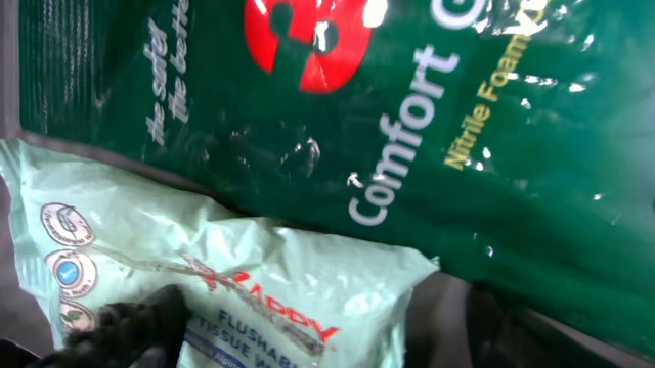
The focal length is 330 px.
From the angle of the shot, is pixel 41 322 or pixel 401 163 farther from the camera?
pixel 41 322

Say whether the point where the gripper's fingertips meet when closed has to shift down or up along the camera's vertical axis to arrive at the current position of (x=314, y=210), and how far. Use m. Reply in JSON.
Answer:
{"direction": "up", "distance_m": 0.027}

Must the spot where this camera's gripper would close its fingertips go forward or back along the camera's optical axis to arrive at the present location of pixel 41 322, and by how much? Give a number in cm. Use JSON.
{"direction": "forward", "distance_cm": 3.0}

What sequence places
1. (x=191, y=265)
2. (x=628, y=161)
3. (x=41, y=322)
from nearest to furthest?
(x=628, y=161)
(x=191, y=265)
(x=41, y=322)

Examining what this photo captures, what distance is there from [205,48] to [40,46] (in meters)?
0.055

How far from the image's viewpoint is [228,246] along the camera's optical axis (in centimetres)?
8.6

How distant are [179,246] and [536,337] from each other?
0.089 metres

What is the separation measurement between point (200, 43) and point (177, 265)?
60mm

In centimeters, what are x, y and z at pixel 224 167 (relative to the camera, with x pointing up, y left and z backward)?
(0.5, 2.9, -9.2)

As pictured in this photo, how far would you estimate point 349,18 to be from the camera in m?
0.071

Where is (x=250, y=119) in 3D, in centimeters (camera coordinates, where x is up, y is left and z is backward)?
(1.7, 2.0, -8.5)

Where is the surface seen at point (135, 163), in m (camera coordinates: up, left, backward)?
(0.007, 0.060, -0.102)

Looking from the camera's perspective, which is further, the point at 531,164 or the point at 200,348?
the point at 200,348

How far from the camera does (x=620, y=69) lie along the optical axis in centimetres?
6.2

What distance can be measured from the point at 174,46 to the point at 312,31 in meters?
0.039

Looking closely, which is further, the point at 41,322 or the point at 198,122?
the point at 41,322

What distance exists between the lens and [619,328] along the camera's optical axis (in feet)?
0.260

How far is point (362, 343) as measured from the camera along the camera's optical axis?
0.082 metres

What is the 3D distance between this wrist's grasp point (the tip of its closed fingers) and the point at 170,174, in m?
0.060

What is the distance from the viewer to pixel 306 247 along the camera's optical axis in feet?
0.276

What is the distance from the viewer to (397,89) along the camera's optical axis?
0.073m

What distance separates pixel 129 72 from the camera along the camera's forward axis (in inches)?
3.64

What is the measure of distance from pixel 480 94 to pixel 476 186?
2.0 cm

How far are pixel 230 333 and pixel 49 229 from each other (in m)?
0.064

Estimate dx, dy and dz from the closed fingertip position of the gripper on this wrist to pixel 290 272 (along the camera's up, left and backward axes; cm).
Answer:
(1.2, 0.9, 1.2)

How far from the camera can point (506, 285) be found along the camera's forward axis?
0.273 ft

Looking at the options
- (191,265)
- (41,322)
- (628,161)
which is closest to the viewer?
(628,161)
